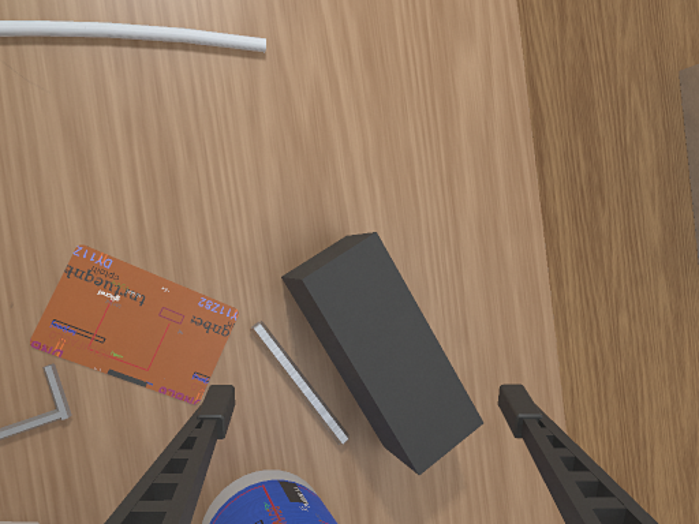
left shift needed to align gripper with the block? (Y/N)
N
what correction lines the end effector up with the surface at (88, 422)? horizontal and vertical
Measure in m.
0.13 meters left, 0.07 meters down
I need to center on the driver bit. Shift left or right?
Left
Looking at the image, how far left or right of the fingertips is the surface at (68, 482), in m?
0.14 meters left
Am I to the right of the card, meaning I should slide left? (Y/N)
Y
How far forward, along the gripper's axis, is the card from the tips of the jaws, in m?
About 0.12 meters
